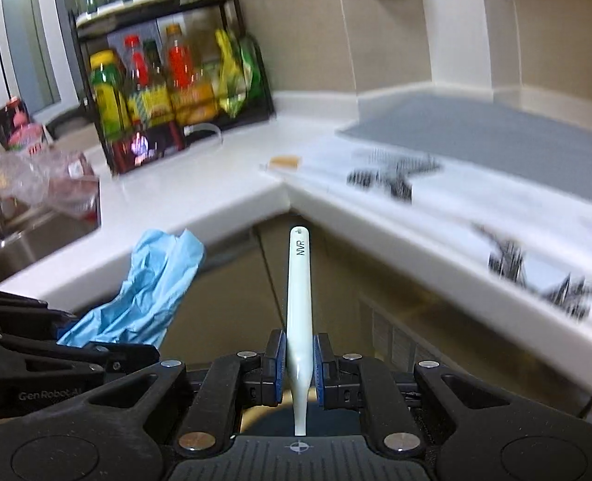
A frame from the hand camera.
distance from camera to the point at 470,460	4.5 centimeters.
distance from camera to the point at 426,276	26.4 centimeters.
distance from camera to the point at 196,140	74.9 centimeters.
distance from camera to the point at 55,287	31.7 centimeters.
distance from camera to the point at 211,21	81.2 centimeters.
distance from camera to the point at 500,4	48.8 centimeters.
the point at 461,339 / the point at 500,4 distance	65.4 centimeters.
